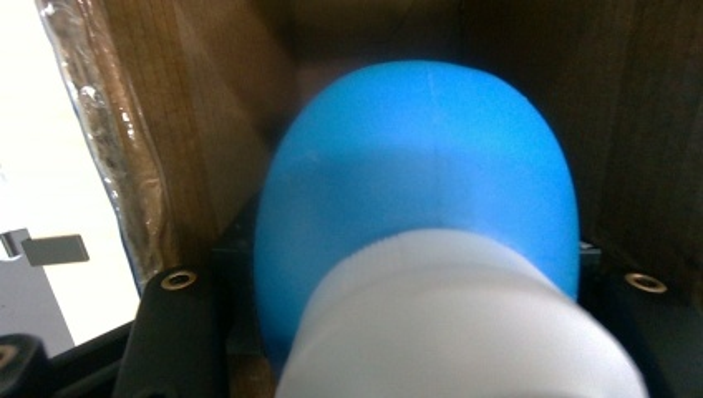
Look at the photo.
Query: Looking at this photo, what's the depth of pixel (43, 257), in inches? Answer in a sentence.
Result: Pixel (43, 257) sits about 10.5 inches away.
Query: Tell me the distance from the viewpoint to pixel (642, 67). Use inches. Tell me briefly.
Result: 3.0 inches, roughly.
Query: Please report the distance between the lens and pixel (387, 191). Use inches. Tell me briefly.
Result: 2.9 inches, roughly.
